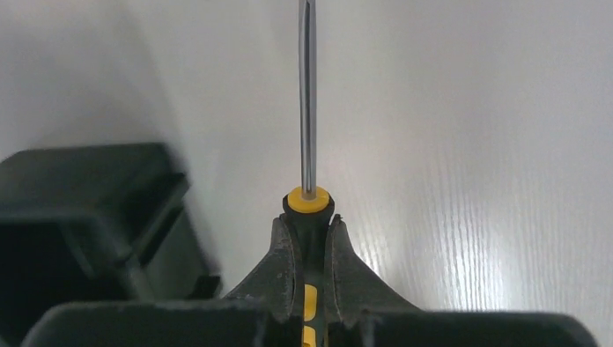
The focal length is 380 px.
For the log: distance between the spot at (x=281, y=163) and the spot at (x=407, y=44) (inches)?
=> 3.9 inches
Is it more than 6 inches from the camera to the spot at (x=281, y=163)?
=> yes
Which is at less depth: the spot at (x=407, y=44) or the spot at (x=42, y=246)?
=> the spot at (x=407, y=44)
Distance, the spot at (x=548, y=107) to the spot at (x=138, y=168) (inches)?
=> 8.8 inches
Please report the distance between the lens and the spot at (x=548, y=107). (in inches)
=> 8.0 inches
